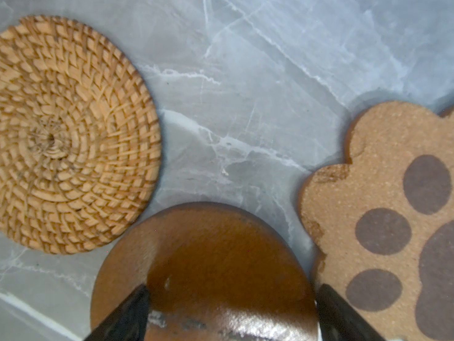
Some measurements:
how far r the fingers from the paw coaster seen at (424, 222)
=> approx. 92 millimeters
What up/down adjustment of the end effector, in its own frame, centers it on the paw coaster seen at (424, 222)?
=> 30 millimeters up
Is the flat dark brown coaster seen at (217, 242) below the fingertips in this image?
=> no
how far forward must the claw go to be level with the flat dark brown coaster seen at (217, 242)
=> approx. 7 millimeters
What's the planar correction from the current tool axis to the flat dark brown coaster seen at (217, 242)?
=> 6 millimeters to the left, then 25 millimeters up
